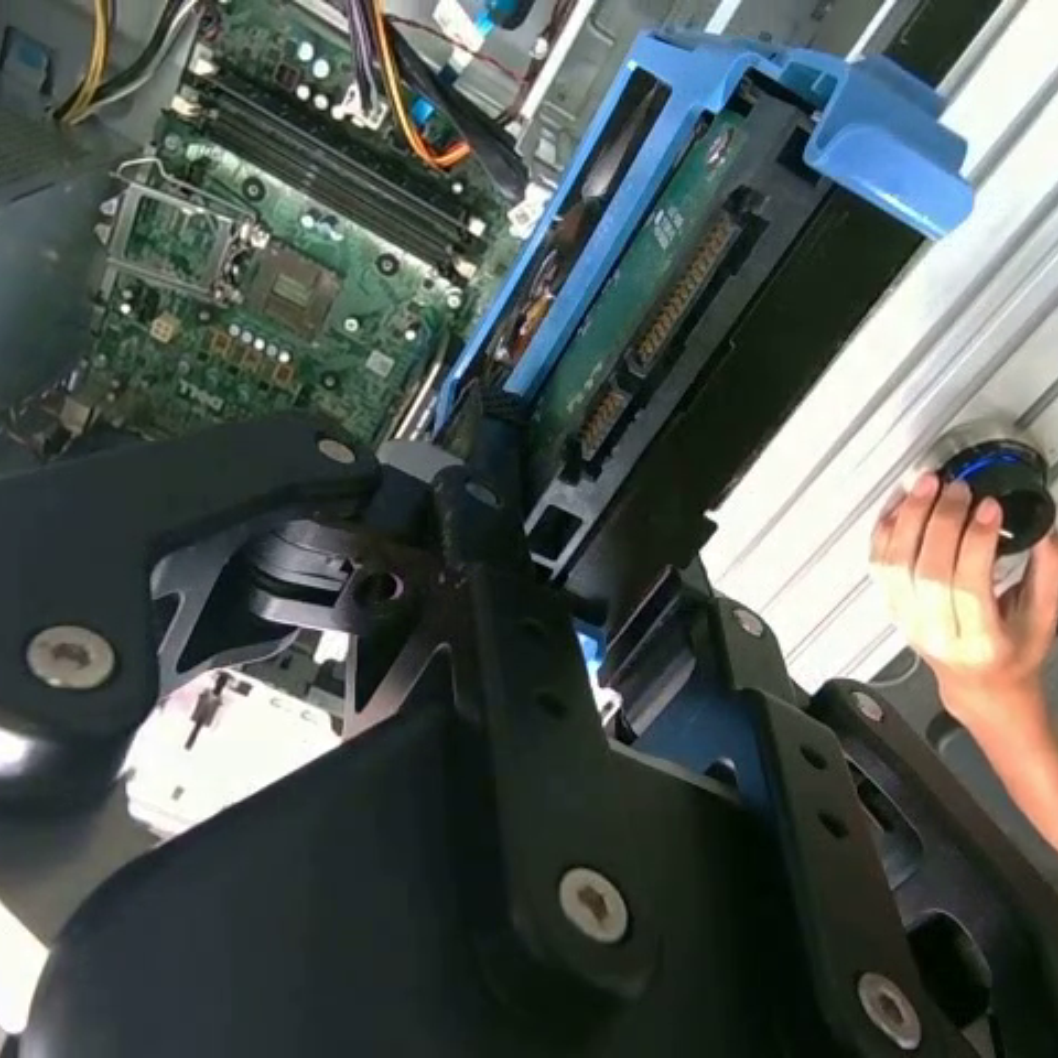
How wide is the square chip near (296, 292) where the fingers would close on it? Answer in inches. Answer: I'd estimate 1.6 inches.
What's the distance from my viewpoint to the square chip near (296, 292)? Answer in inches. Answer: 18.1 inches, roughly.
